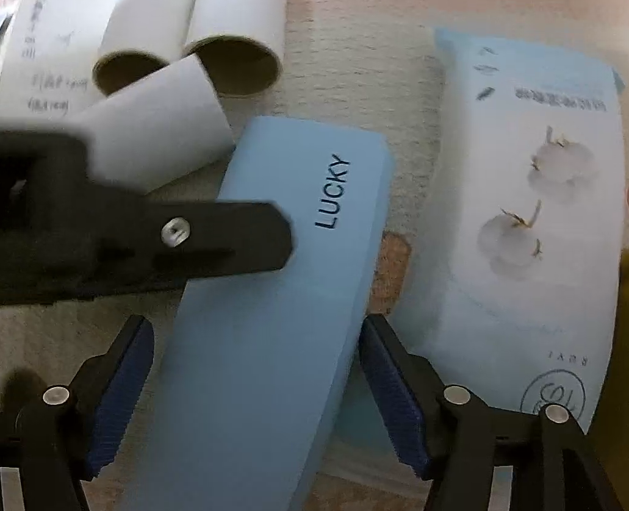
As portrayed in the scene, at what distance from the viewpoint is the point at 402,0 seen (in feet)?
0.440

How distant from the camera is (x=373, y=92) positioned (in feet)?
0.430

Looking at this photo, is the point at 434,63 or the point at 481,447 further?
the point at 434,63

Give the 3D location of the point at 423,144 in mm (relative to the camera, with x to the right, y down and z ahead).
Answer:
(41, -39, 130)

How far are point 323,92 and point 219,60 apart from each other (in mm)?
42

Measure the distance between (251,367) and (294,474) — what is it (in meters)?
0.039

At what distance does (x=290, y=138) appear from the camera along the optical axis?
0.397 ft

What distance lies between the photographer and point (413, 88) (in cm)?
13.1

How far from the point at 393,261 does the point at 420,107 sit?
2.32 inches

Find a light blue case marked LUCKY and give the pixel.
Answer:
(271, 333)

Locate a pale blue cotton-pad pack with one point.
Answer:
(533, 204)

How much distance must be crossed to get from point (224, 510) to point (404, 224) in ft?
0.374

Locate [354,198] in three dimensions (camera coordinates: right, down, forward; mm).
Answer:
(12, -17, 110)

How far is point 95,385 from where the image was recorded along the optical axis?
0.078 meters

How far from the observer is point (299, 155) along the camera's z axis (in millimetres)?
117

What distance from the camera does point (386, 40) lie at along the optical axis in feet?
0.434

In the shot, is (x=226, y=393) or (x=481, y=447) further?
(x=226, y=393)

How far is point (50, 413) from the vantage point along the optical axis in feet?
0.211

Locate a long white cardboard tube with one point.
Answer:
[155,125]
